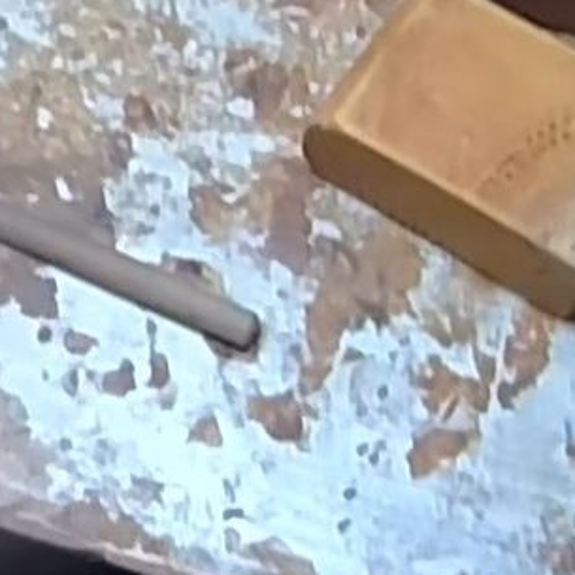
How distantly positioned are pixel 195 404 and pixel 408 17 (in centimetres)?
15.0

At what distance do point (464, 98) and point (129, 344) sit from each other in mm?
138

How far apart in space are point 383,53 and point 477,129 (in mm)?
41

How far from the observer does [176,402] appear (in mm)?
399

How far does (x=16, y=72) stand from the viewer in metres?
0.441

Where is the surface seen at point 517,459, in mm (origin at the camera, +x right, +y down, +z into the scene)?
(74, 55, 402)

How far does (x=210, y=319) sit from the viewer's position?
405mm

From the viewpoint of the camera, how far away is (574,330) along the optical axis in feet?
1.374

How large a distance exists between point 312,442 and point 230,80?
138 mm

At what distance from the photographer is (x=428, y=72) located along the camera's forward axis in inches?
16.08

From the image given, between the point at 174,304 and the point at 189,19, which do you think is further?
the point at 189,19

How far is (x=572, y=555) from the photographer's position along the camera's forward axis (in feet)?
1.286

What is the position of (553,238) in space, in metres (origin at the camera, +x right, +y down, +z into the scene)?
(0.083, -0.016, 0.390)

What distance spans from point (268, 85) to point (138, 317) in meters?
0.102

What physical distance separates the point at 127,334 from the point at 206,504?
0.063 metres

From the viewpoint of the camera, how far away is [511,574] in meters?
0.388

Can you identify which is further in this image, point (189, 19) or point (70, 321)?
point (189, 19)

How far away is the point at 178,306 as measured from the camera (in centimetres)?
40.8

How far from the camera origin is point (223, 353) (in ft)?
1.333

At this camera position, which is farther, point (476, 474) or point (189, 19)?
point (189, 19)

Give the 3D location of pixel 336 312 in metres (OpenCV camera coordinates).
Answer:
(0.016, 0.008, 0.416)
